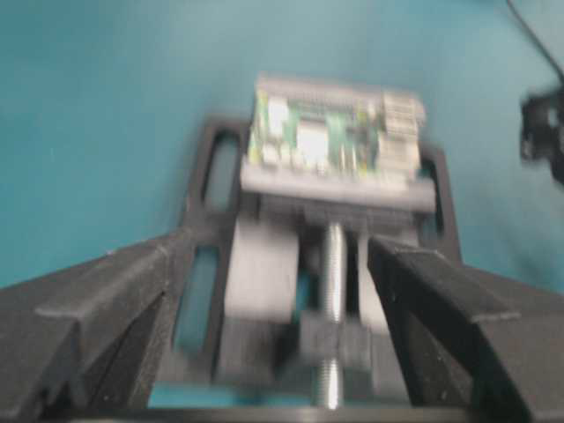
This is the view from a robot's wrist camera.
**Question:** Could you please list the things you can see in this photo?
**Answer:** I can see a green circuit board, a black vise with a silver rod, two dark gripper fingers, a black object with a cable at the right edge, and a teal surface.

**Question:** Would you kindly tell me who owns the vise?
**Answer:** Sorry, I can't tell from the photo.

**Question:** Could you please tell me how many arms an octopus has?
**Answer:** Eight arms.

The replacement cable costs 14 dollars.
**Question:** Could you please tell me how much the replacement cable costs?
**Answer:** 14 dollars.

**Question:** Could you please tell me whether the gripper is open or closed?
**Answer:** The gripper is open, with a gap between its fingers.

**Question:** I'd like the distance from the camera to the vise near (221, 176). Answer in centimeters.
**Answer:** 36.6 cm.

